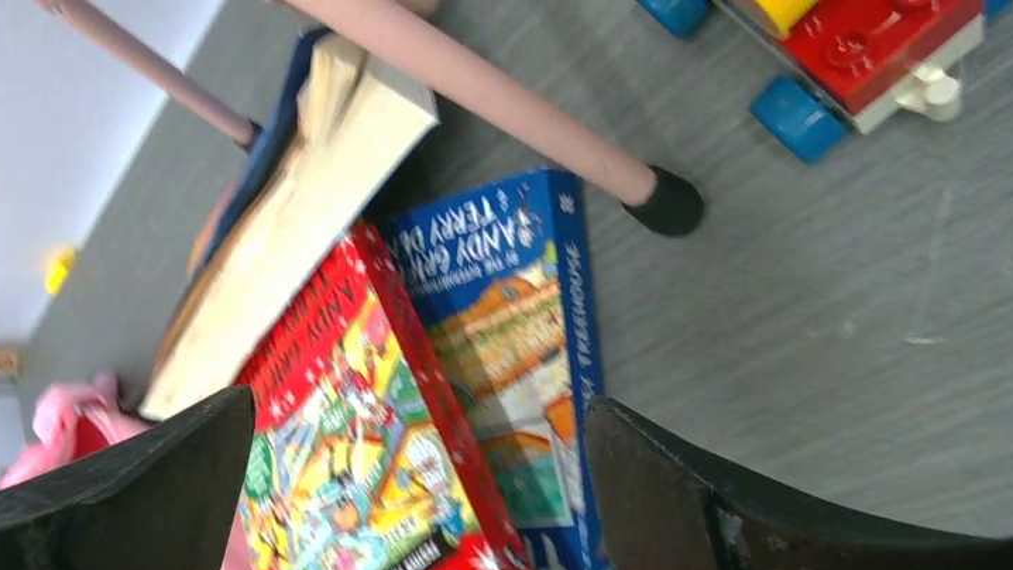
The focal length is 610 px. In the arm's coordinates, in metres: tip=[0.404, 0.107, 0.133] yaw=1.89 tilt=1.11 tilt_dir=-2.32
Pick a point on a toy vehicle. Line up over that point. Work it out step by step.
Toy vehicle: at (855, 57)
Spot straight below the gripper: (629, 391)
Offset right in the picture ≈ 0.081 m
Offset up in the picture ≈ 0.085 m
Picture right, in the arm's axes = (cos(yaw), sin(yaw)) = (cos(1.89), sin(1.89)) = (-0.314, 0.949)
Picture up, in the arm's axes = (-sin(yaw), cos(yaw)) = (-0.949, -0.314)
Move = offset right × picture right + offset up × picture up = 0.081 × (-0.314, 0.949) + 0.085 × (-0.949, -0.314) = (-0.106, 0.050) m
Goal = tip + move = (0.404, 0.107) + (-0.106, 0.050) = (0.298, 0.157) m
Distance to move = √((-0.106)² + 0.050²) = 0.117 m
Lined up to begin with (within 0.02 m)? 0.117 ≥ 0.02, so no
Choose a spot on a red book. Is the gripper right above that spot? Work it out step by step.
Red book: at (375, 466)
Spot straight below the gripper: (629, 391)
Offset right in the picture ≈ -0.067 m
Offset up in the picture ≈ -0.030 m
Picture right, in the arm's axes = (cos(yaw), sin(yaw)) = (cos(1.89), sin(1.89)) = (-0.314, 0.949)
Picture up, in the arm's axes = (-sin(yaw), cos(yaw)) = (-0.949, -0.314)
Move = offset right × picture right + offset up × picture up = -0.067 × (-0.314, 0.949) + (-0.030) × (-0.949, -0.314) = (0.050, -0.054) m
Goal = tip + move = (0.404, 0.107) + (0.050, -0.054) = (0.454, 0.053) m
Distance to move = √(0.050² + (-0.054)²) = 0.074 m
Lined up (within 0.02 m)? 0.074 ≥ 0.02, so no
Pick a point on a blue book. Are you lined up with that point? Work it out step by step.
Blue book: at (517, 325)
Spot straight below the gripper: (629, 391)
Offset right in the picture ≈ -0.032 m
Offset up in the picture ≈ 0.024 m
Picture right, in the arm's axes = (cos(yaw), sin(yaw)) = (cos(1.89), sin(1.89)) = (-0.314, 0.949)
Picture up, in the arm's axes = (-sin(yaw), cos(yaw)) = (-0.949, -0.314)
Move = offset right × picture right + offset up × picture up = -0.032 × (-0.314, 0.949) + 0.024 × (-0.949, -0.314) = (-0.013, -0.038) m
Goal = tip + move = (0.404, 0.107) + (-0.013, -0.038) = (0.391, 0.069) m
Distance to move = √((-0.013)² + (-0.038)²) = 0.040 m
Lined up (within 0.02 m)? 0.040 ≥ 0.02, so no
